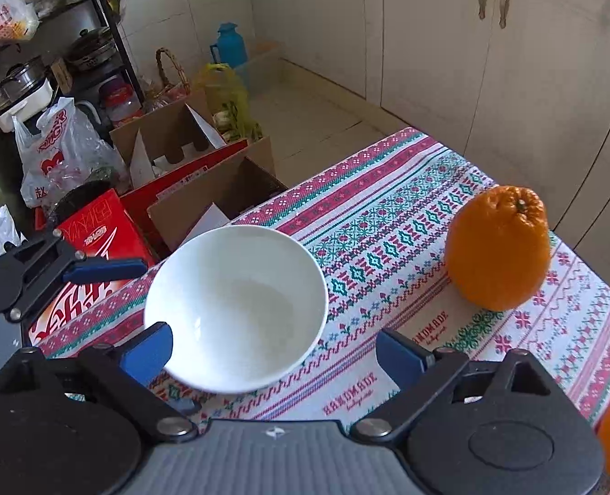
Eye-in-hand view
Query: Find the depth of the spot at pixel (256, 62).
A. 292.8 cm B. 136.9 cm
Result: B
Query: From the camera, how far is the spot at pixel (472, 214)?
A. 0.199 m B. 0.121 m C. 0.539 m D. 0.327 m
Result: A
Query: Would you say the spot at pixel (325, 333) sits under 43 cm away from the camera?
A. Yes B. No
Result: A
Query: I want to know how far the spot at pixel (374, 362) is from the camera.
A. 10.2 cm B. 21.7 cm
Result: B
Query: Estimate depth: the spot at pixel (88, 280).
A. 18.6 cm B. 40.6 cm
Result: A
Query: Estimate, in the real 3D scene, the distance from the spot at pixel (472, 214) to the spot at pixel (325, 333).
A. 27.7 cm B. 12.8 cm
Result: B
